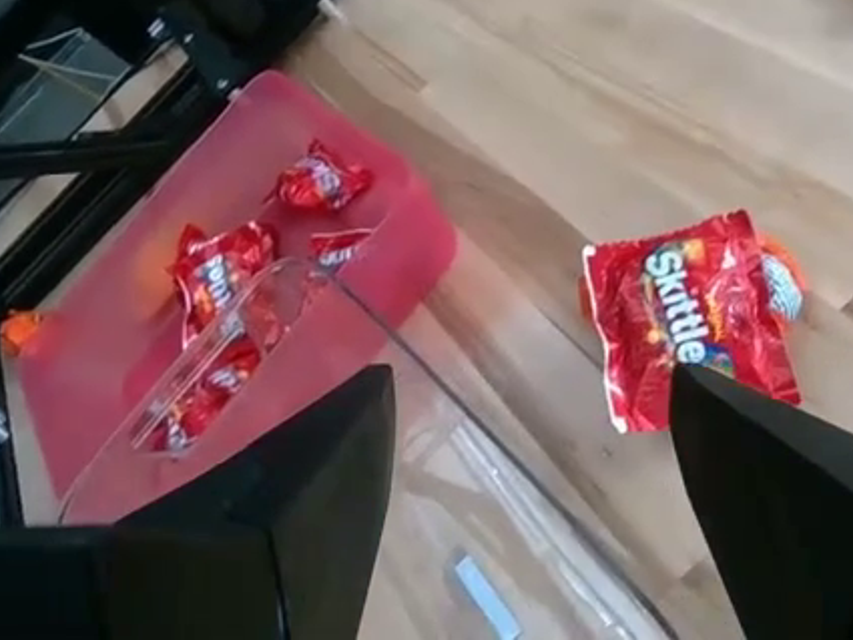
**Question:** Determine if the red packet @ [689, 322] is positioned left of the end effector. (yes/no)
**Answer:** no

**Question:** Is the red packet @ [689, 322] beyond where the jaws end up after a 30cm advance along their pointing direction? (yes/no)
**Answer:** no

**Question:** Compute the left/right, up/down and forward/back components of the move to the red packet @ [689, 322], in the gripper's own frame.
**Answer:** right by 7.3cm, down by 5.2cm, forward by 14.2cm

